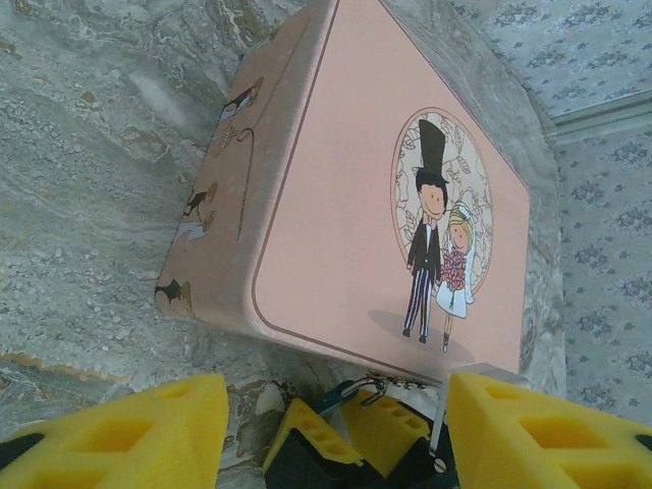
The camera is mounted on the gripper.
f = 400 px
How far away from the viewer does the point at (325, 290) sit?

Around 16.2 cm

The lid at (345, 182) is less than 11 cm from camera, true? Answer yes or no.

No

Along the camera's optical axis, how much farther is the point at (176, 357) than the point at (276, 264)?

Around 5.7 cm

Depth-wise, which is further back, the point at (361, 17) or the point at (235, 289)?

The point at (361, 17)

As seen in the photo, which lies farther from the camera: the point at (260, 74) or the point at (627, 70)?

The point at (627, 70)

